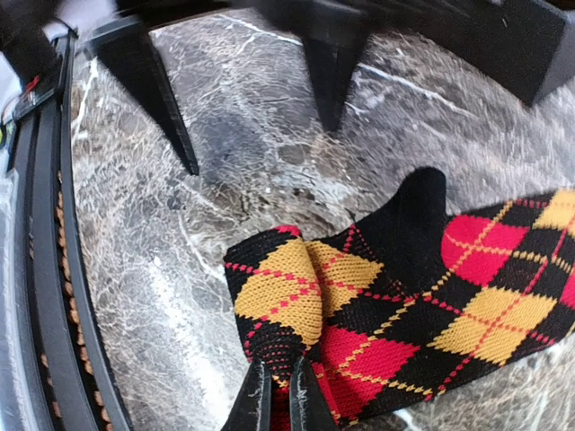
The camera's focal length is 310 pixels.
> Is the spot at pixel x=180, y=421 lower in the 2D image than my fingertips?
Yes
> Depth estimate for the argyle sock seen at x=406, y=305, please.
~10.5 cm
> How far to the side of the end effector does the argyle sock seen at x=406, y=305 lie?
Right: 4.7 cm
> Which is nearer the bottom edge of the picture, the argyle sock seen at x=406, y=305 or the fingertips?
The fingertips
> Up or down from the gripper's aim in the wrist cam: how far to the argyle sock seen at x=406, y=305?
Up: 1.1 cm
